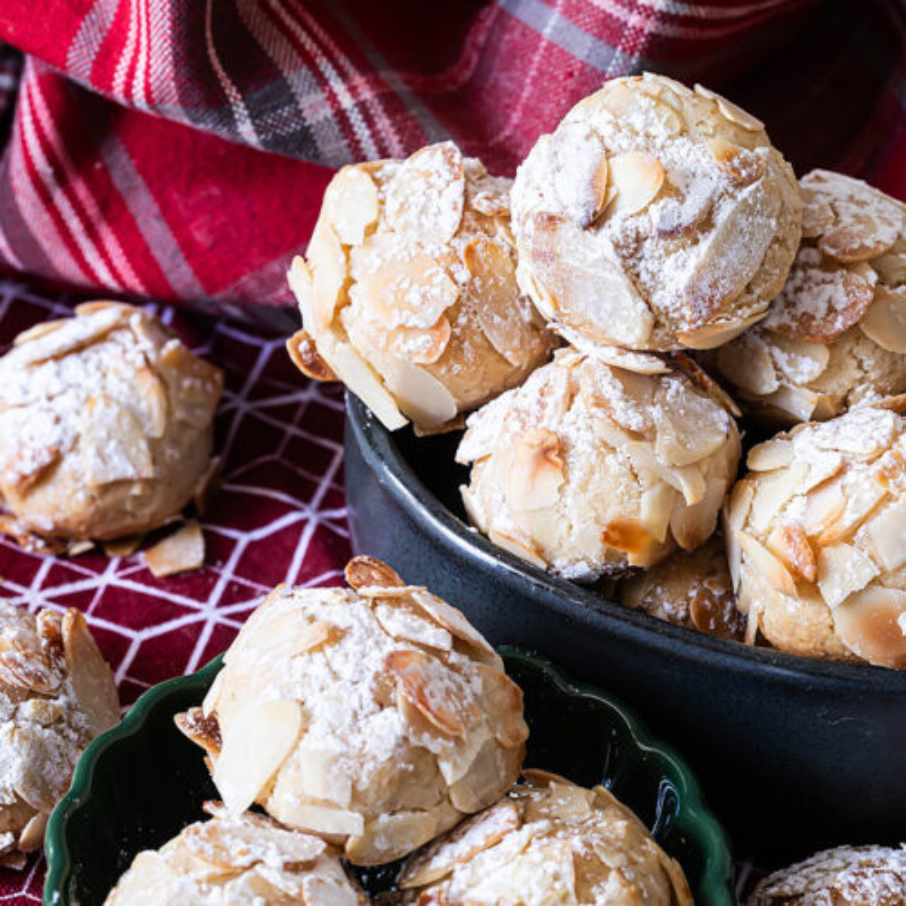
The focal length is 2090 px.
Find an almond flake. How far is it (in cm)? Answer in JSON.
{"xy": [89, 674], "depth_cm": 30.7}
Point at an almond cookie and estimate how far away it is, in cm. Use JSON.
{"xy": [361, 716], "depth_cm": 24.7}
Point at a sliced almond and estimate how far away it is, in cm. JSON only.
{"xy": [587, 285], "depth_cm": 26.5}
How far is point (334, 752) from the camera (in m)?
0.24
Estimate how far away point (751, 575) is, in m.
0.27
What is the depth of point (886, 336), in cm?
27.7
